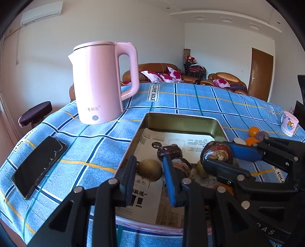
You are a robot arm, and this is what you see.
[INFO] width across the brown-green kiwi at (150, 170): 2.7 cm
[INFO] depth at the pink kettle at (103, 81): 25.2 cm
